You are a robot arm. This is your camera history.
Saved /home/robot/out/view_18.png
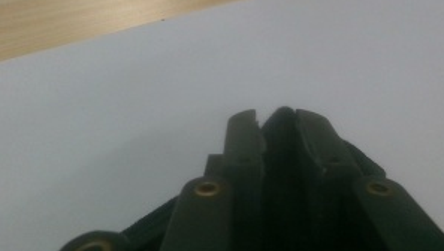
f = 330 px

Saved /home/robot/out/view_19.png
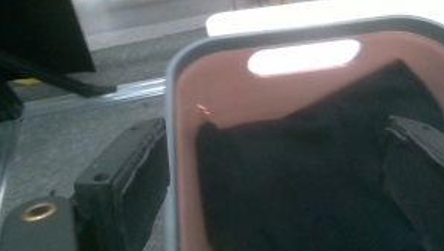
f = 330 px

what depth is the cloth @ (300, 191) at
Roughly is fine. 21 centimetres
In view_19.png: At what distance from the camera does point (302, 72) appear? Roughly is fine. 24 centimetres
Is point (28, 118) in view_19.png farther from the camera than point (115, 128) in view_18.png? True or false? True
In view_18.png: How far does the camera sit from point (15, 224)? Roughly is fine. 14 centimetres
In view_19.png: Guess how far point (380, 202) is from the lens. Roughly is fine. 20 centimetres
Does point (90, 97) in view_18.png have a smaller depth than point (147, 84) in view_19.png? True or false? True
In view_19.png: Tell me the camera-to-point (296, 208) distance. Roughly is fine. 21 centimetres
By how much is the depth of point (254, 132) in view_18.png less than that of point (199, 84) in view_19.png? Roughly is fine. 13 centimetres
